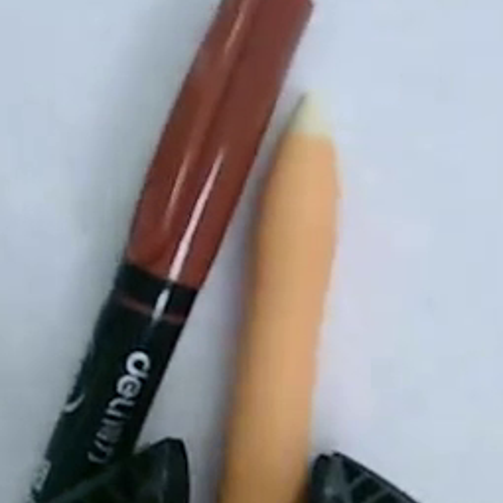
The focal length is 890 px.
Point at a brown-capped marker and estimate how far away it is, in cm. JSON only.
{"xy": [182, 229], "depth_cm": 13.4}
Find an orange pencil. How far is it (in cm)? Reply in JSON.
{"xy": [279, 308], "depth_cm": 14.0}
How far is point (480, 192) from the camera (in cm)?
14.2
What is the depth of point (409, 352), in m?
0.145
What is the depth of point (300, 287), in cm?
13.9
